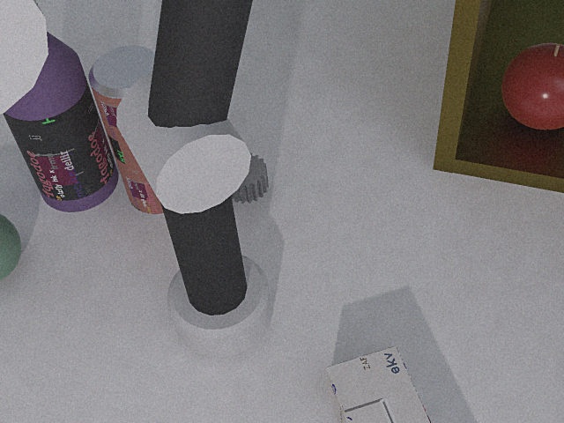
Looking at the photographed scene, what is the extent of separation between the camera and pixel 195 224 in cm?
43.9

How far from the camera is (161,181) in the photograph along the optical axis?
1.266ft

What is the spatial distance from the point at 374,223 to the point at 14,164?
0.313 m

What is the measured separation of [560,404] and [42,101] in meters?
0.401

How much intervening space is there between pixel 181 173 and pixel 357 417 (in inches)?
7.37

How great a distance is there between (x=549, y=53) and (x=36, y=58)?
0.465 metres

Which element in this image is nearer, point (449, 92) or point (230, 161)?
point (230, 161)

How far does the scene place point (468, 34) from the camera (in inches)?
20.48

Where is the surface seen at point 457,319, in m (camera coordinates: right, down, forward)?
(0.123, 0.076, 0.542)

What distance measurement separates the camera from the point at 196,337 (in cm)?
51.5

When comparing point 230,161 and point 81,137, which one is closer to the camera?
point 230,161

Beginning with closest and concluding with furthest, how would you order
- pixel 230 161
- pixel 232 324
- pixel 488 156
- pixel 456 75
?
pixel 230 161 → pixel 232 324 → pixel 456 75 → pixel 488 156

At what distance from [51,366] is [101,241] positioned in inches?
4.28

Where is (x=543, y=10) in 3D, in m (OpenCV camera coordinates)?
(0.245, -0.189, 0.725)

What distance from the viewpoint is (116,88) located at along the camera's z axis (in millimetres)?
516

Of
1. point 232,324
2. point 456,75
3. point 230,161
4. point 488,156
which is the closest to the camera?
point 230,161

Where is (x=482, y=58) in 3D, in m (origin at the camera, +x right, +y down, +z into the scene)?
(0.179, -0.136, 0.688)

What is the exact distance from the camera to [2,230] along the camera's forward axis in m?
0.559

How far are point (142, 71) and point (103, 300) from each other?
171mm

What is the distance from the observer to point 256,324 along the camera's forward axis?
520 mm

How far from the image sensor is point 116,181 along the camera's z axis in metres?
0.641

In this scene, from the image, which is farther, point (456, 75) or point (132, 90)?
point (456, 75)

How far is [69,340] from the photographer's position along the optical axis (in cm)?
55.1
